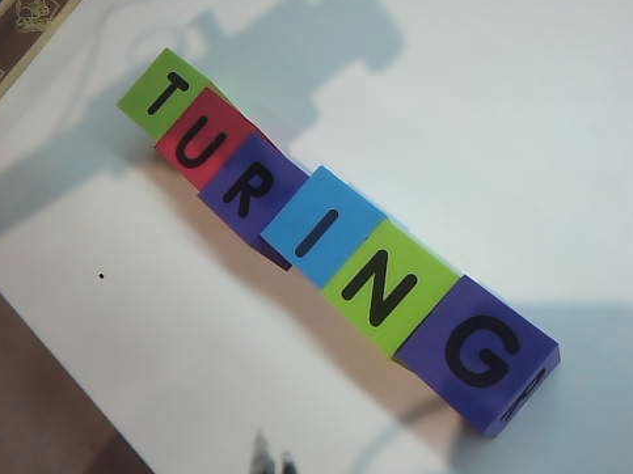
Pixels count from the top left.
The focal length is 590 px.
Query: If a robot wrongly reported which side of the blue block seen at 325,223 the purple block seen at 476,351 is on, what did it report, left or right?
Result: left
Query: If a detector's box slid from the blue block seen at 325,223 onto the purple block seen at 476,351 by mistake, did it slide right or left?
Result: right
